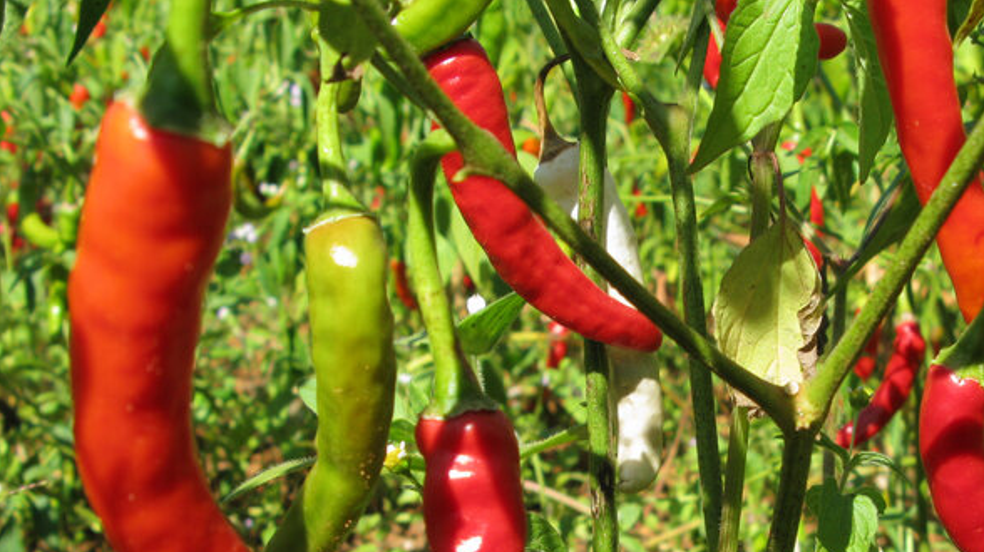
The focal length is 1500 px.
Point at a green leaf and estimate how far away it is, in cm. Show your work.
Pixel: (770, 308)
Edge pixels: (770, 382), (773, 224)
Size in pixels = sqrt((773 - 770)^2 + (382 - 224)^2) = 158 px
Real size: about 3.8 cm
Depth = focal length * real size / size in pixels = 1500 * 3.8 / 158 = 36.1 cm
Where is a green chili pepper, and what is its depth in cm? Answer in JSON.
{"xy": [342, 368], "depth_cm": 28.2}
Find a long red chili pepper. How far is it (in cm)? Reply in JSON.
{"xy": [153, 393], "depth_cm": 26.8}
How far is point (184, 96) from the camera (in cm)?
25.2
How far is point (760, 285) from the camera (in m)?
0.367
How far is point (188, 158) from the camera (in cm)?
25.6
